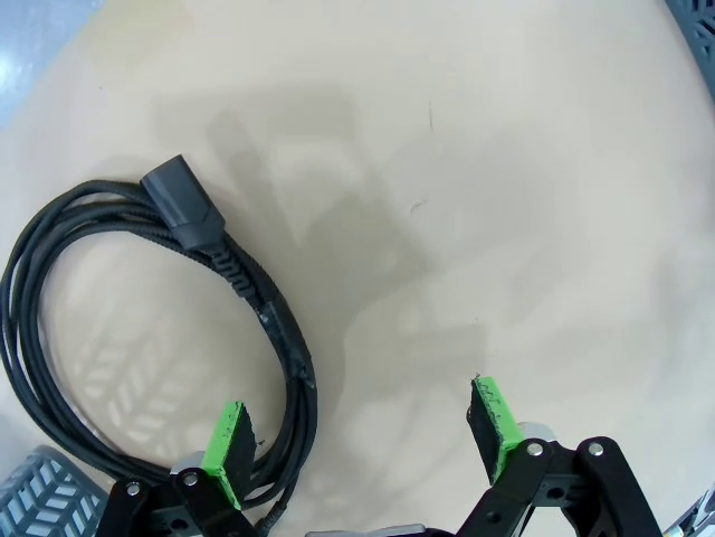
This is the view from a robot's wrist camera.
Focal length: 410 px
What's the distance to the surface at (208, 521) from the camera position?
A. 8.1 centimetres
B. 14.1 centimetres
C. 24.4 centimetres
D. 42.2 centimetres
A
What's the distance to the surface at (82, 427) from the camera position?
A. 10.1 centimetres
B. 16.6 centimetres
C. 3.7 centimetres
D. 6.1 centimetres
B
What's the distance to the black plug located at (180, 204) from the camera position?
A. 12.5 centimetres
B. 7.4 centimetres
A
What's the distance to the coil located at (274, 324) from the camera position?
A. 14.9 centimetres
B. 9.4 centimetres
C. 5.9 centimetres
D. 23.6 centimetres
A
What's the distance to the surface at (671, 195) from the camera position?
A. 16.5 centimetres
B. 47.3 centimetres
C. 27.9 centimetres
A
What's the distance to the surface at (575, 241) from the camera position?
A. 16.6 centimetres
B. 6.0 centimetres
C. 3.6 centimetres
D. 10.0 centimetres
A
